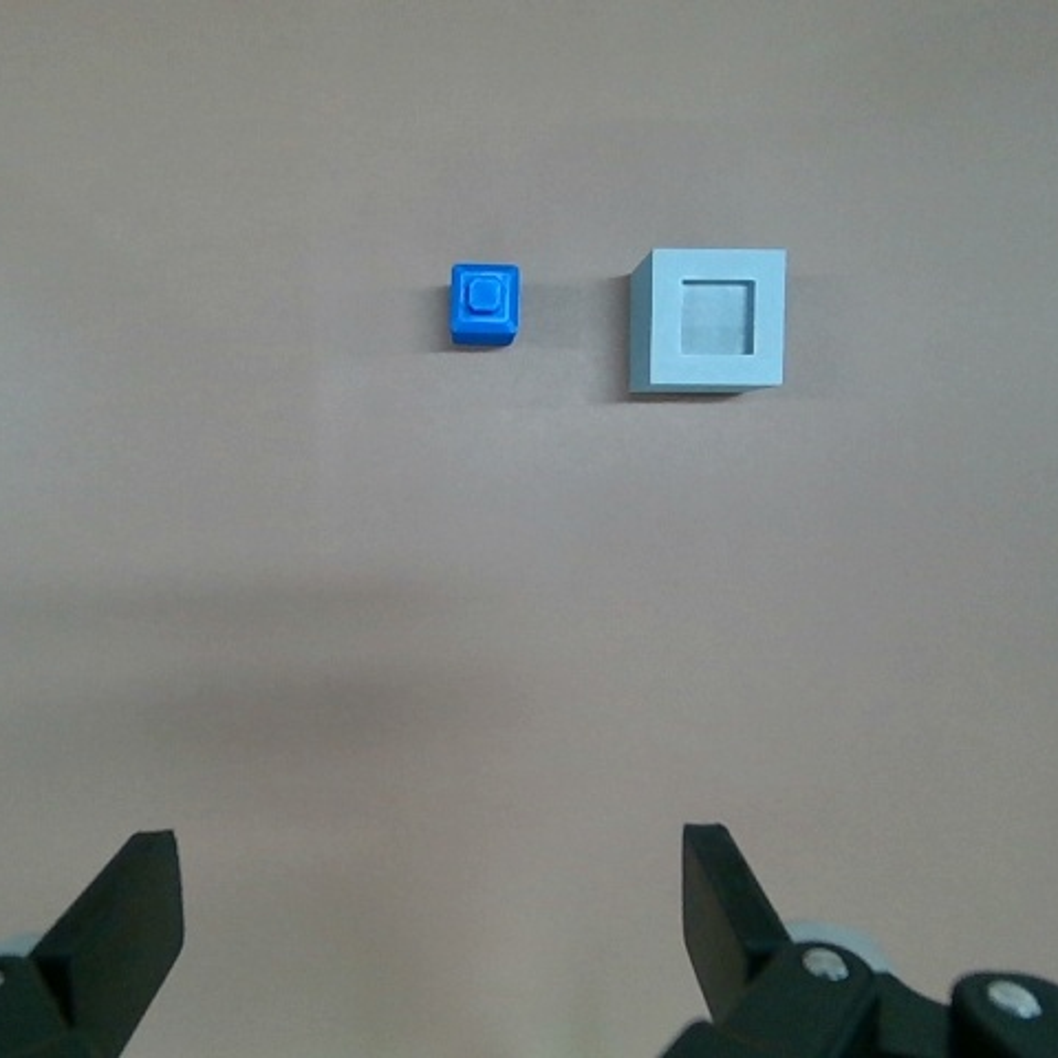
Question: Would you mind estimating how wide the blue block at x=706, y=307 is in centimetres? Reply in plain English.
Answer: Edge to edge, the blue block at x=706, y=307 spans 10.4 cm.

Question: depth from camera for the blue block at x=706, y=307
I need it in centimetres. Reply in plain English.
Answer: The distance between the lens and the blue block at x=706, y=307 is 58.0 cm.

